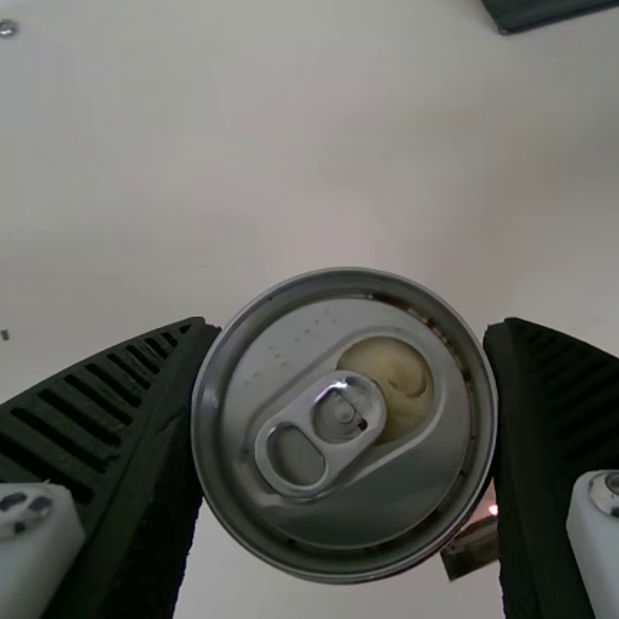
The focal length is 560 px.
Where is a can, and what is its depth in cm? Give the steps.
Location: (328, 516)
Endpoints: (345, 270), (345, 583)
Size in the image = 583 - 270 = 313 px
Actual size ≈ 5.5 cm
Distance = focal length * actual size / size in the image = 560 * 5.5 / 313 = 9.8 cm
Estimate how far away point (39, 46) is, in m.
0.36
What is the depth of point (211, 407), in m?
0.10
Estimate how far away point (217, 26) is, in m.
0.38
